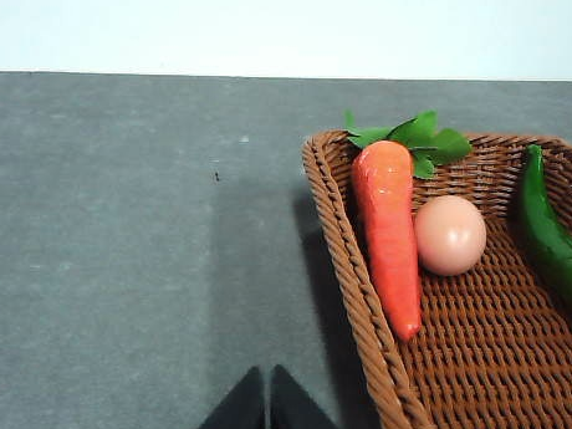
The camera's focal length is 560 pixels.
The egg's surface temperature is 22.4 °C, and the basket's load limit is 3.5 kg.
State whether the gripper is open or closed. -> The gripper looks closed, or nearly so, with its dark fingertips close together.
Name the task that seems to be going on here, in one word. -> Sorting
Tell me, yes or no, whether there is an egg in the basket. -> Yes, there is an egg in the basket.
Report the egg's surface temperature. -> The egg's surface temperature is 22.4 °C.
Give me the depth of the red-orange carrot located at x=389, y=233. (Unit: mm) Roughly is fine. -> 324
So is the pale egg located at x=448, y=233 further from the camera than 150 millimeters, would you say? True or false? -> True
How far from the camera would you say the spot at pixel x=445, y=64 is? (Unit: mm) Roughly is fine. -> 749
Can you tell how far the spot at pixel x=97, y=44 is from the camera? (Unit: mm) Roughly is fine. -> 681
